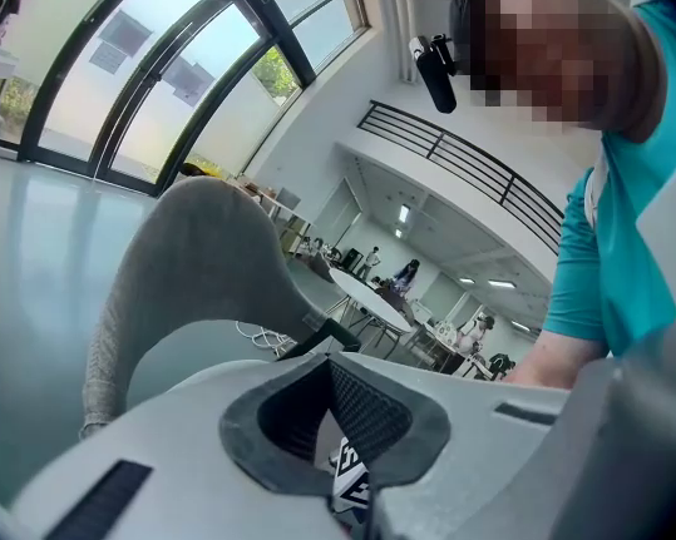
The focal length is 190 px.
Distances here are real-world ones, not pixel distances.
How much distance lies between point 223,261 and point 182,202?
13.8cm

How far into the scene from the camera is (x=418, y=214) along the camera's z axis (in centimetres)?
454.4

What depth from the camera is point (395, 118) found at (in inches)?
117.02

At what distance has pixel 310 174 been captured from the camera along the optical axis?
10.854ft

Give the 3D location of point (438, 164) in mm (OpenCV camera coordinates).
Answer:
(1750, -1780, 2790)

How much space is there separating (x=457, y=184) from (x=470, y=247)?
2099 mm

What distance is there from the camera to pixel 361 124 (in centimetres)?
315.8

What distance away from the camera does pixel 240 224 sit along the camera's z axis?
319 millimetres

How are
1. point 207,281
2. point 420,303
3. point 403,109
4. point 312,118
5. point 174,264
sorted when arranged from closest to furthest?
point 174,264
point 207,281
point 312,118
point 403,109
point 420,303

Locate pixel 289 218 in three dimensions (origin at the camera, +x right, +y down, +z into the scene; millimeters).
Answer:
(-884, -936, 3274)

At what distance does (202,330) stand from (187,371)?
280 millimetres

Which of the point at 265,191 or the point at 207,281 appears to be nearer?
the point at 207,281

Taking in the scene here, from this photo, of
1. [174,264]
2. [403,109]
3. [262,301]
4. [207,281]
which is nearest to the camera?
[174,264]

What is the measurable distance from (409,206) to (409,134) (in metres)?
1.507

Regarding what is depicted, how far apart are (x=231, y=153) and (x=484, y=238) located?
15.534ft

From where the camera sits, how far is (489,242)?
3309 mm

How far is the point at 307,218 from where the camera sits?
4.294 metres

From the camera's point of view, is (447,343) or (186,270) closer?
(186,270)

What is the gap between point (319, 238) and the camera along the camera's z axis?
579.9 cm

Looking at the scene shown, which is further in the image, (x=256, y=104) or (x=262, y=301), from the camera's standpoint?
(x=256, y=104)

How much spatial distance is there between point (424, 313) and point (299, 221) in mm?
5643

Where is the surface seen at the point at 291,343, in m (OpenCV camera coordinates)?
(-0.322, 0.528, 1.270)

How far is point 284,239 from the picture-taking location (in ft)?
11.818
